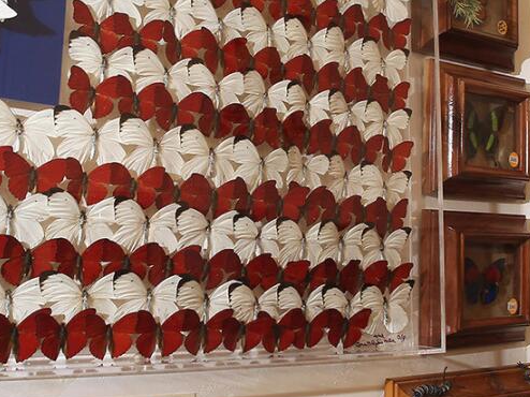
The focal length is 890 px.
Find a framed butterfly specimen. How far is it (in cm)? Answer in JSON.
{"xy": [480, 134], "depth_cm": 122.3}
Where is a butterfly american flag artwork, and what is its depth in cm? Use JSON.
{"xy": [96, 184], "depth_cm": 88.9}
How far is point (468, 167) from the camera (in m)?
1.182
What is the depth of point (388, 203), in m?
1.114
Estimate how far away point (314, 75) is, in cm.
107.1
